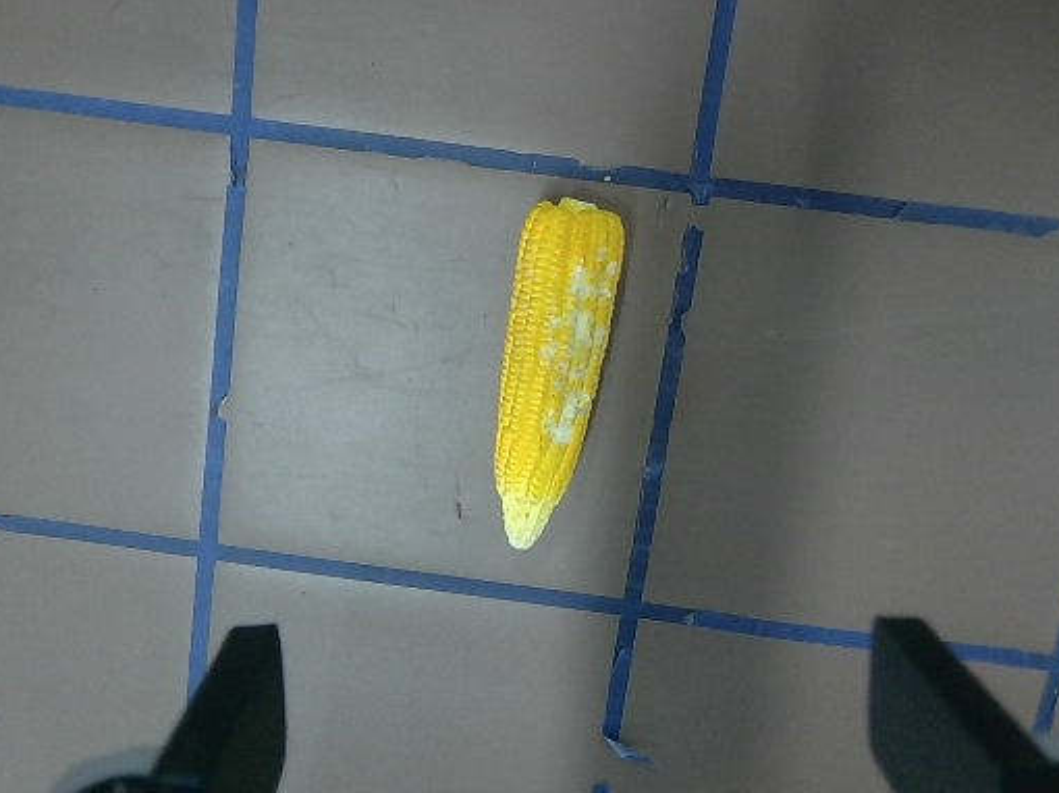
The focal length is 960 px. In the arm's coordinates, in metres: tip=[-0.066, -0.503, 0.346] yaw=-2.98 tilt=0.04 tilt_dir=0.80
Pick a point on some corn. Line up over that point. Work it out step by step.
Corn: at (567, 264)
Spot straight below the gripper: (546, 328)
Error right in the image ≈ 0.010 m
Error up in the image ≈ 0.031 m
Image right, in the arm's axes = (cos(yaw), sin(yaw)) = (cos(-2.98), sin(-2.98)) = (-0.987, -0.161)
Image up, in the arm's axes = (-sin(yaw), cos(yaw)) = (0.161, -0.987)
Move = error right × image right + error up × image up = 0.010 × (-0.987, -0.161) + 0.031 × (0.161, -0.987) = (-0.005, -0.032) m
Goal = tip + move = (-0.066, -0.503) + (-0.005, -0.032) = (-0.071, -0.535) m
Distance to move = √((-0.005)² + (-0.032)²) = 0.032 m
Lined up already (within 0.02 m)? 0.032 ≥ 0.02, so no
